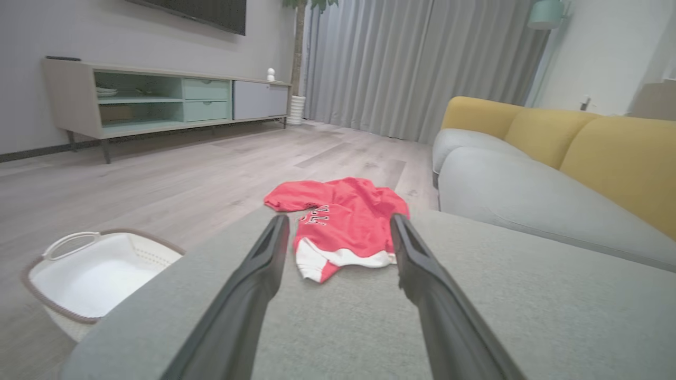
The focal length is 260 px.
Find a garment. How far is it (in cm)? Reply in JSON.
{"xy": [344, 238], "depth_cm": 32.6}
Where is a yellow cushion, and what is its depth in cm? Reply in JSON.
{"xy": [479, 115], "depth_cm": 255.3}
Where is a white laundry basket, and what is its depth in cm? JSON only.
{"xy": [81, 281], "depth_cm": 54.1}
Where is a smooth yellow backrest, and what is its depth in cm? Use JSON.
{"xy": [620, 157], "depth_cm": 99.7}
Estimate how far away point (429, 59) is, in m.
3.274
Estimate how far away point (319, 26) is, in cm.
351.4
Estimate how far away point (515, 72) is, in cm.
305.3
